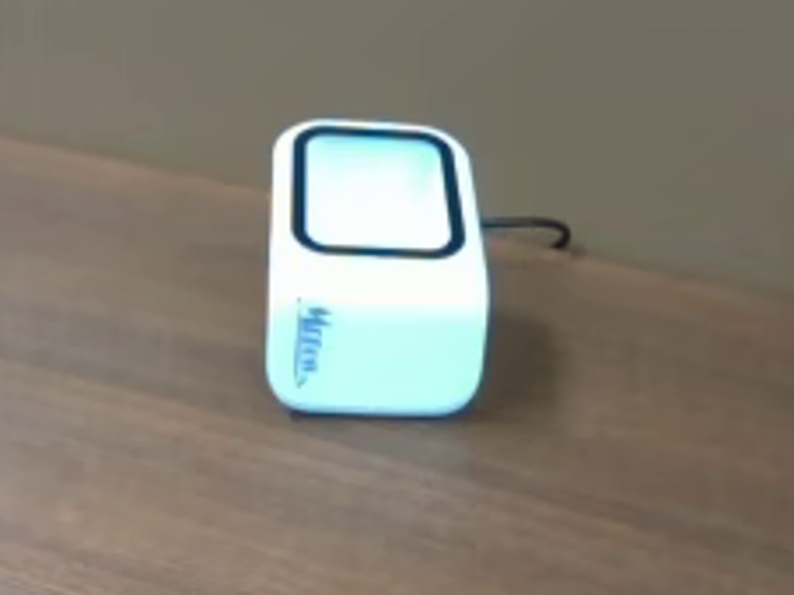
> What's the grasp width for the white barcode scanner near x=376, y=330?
8.7 centimetres
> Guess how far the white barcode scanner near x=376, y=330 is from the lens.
45.5 centimetres
